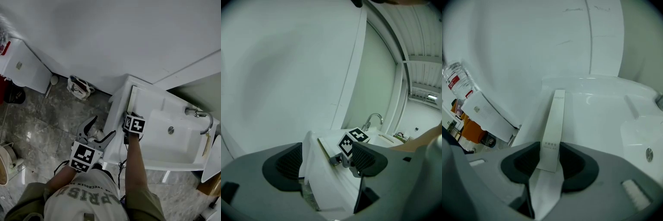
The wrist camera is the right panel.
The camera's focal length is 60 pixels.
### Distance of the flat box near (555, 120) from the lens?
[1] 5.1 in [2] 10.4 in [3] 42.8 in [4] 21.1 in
[1] 5.1 in

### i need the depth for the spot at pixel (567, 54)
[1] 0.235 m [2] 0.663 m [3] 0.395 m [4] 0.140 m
[4] 0.140 m

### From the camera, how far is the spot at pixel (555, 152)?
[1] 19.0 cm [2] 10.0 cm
[2] 10.0 cm

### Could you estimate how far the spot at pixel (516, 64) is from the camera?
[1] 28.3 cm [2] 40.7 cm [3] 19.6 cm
[3] 19.6 cm

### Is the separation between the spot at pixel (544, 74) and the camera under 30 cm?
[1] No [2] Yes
[2] Yes

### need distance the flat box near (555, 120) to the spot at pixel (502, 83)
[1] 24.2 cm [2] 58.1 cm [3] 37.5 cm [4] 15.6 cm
[3] 37.5 cm

